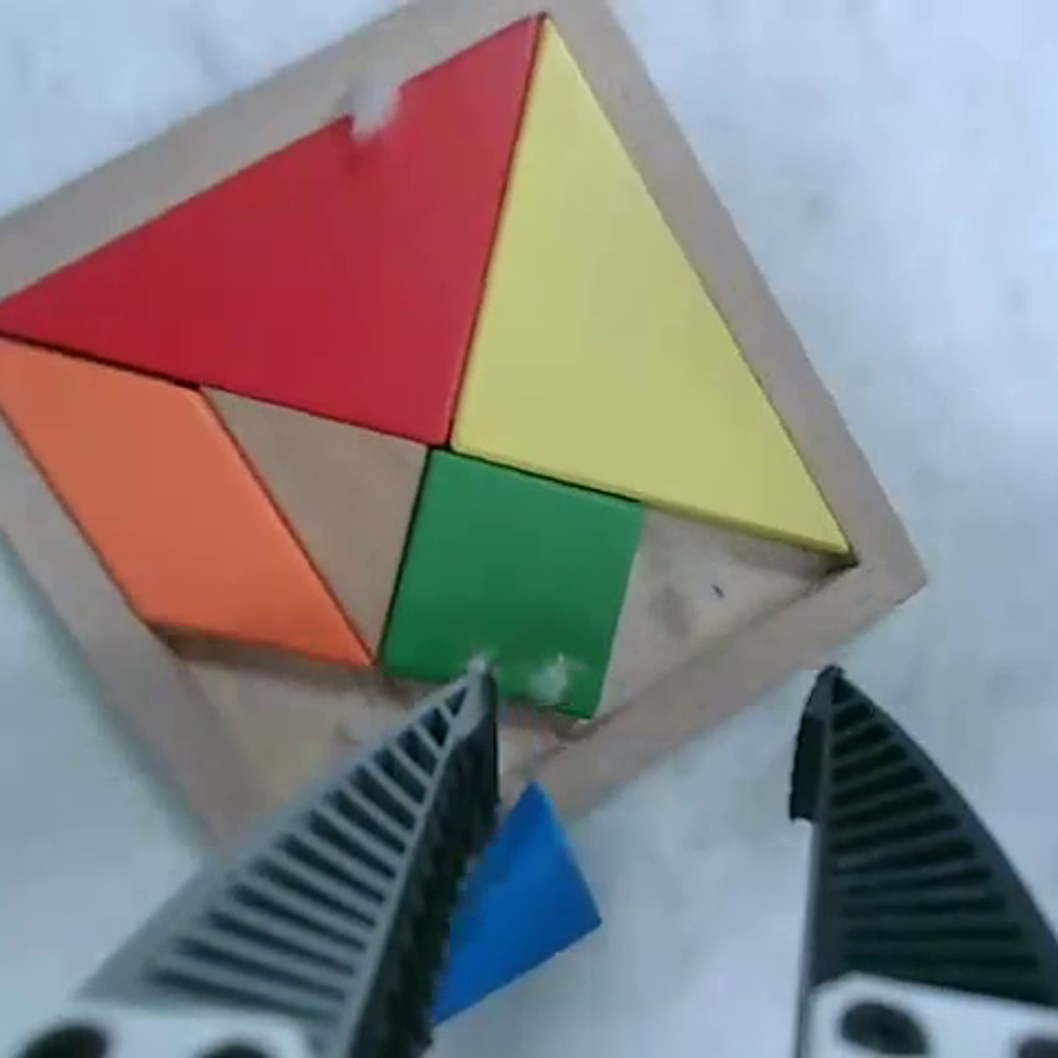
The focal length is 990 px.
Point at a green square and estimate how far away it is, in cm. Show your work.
Location: (514, 574)
Edges: (401, 558), (621, 613)
Apparent span = √((621 - 401)² + (613 - 558)²) = 227 px
Real span ≈ 3.6 cm
Distance = focal length · real span / apparent span = 990 · 3.6 / 227 = 15.7 cm
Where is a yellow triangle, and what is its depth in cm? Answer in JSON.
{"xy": [611, 355], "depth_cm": 15.9}
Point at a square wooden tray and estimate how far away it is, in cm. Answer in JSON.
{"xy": [104, 602], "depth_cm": 14.8}
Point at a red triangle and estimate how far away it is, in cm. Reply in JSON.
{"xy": [316, 265], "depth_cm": 15.2}
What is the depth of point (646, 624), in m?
0.166
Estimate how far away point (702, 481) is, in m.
0.162
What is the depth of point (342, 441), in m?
0.153
